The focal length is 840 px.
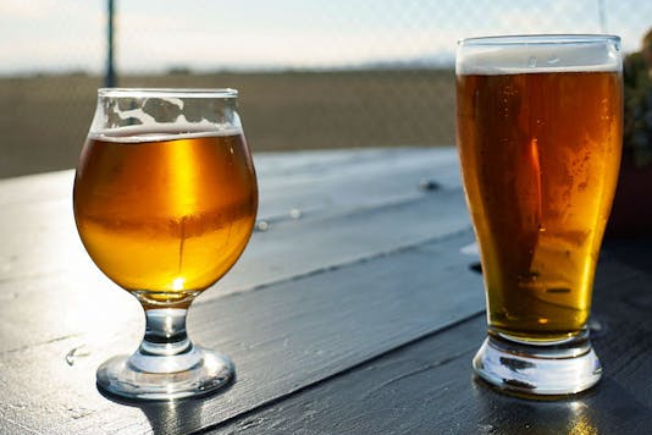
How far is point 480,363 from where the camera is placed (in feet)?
1.88

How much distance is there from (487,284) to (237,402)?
20 cm

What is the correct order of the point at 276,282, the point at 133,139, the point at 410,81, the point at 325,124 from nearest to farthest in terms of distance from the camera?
1. the point at 133,139
2. the point at 276,282
3. the point at 325,124
4. the point at 410,81

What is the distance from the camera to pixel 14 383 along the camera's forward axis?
554 millimetres

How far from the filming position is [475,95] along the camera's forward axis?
58cm

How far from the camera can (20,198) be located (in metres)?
1.35

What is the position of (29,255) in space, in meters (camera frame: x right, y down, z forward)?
(-0.33, 0.04, 0.94)

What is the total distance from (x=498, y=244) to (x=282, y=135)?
37.5 ft

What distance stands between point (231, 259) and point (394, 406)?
166mm

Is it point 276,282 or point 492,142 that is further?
point 276,282

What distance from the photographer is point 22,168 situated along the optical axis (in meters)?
8.37

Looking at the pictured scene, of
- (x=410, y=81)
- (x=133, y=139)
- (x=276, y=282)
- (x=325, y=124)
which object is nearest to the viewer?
(x=133, y=139)

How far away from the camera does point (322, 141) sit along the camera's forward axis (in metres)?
10.8

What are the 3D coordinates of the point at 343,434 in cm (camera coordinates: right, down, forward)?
(1, 12, 47)

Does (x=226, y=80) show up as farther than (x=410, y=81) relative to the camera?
No

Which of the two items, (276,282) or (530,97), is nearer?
(530,97)

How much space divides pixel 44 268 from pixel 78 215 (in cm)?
33

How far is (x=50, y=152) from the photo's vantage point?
978 centimetres

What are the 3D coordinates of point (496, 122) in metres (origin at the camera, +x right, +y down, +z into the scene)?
(0.12, -0.06, 0.57)

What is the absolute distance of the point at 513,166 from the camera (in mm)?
568

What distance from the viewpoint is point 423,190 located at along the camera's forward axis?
1397 millimetres

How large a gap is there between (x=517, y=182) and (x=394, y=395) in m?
0.16

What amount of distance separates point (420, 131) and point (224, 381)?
10524 millimetres
